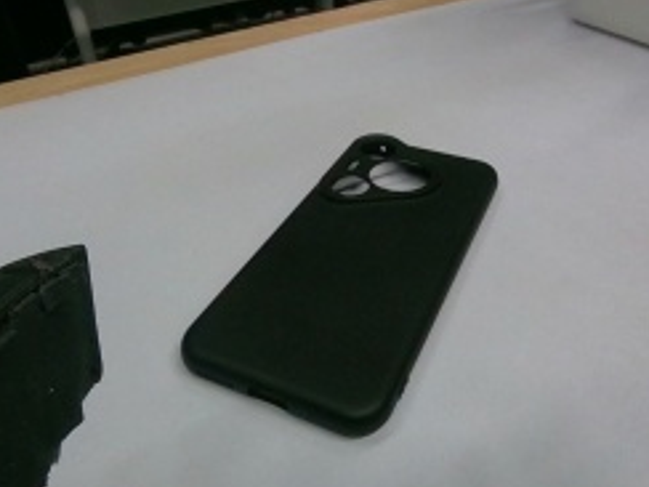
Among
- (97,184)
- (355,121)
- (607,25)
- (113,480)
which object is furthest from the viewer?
(607,25)

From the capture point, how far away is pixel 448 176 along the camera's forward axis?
0.891 ft

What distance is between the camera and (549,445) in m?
0.17

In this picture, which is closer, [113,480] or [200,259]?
[113,480]

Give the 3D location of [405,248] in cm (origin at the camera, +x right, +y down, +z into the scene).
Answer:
(3.3, 0.2, 23.3)

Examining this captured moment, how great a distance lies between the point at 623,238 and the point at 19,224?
0.899 ft

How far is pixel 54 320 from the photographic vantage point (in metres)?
0.08

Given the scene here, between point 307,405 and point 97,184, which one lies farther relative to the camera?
point 97,184

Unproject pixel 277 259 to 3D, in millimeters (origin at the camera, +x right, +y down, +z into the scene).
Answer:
(-18, 6, 230)

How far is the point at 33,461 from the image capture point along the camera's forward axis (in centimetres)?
7.4

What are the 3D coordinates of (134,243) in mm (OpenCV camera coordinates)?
(-85, 0, 257)

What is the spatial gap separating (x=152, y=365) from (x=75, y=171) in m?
0.15

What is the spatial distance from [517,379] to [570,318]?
38mm

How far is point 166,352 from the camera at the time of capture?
0.21m

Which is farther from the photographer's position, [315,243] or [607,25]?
[607,25]

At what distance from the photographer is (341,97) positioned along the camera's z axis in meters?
0.37

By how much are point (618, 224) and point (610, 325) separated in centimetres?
6.6

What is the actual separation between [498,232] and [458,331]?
0.210 feet

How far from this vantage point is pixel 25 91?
1.413 ft

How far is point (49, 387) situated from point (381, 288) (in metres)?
0.15

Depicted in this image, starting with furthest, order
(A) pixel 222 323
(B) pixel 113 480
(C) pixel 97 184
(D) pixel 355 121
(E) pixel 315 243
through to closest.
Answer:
(D) pixel 355 121 > (C) pixel 97 184 > (E) pixel 315 243 > (A) pixel 222 323 > (B) pixel 113 480

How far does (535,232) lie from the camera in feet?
0.83

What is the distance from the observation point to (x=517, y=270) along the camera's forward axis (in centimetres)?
23.6
